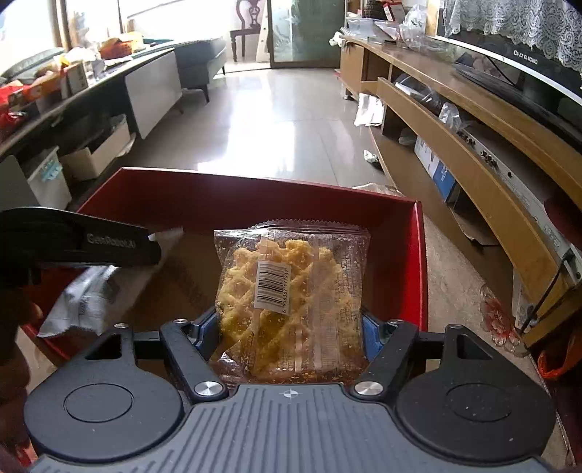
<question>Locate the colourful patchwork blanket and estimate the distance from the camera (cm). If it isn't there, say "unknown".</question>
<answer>unknown</answer>
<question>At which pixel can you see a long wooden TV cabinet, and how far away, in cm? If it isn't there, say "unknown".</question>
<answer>x=474, y=179, 30.4 centimeters</answer>
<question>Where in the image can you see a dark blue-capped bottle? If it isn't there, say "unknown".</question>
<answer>unknown</answer>
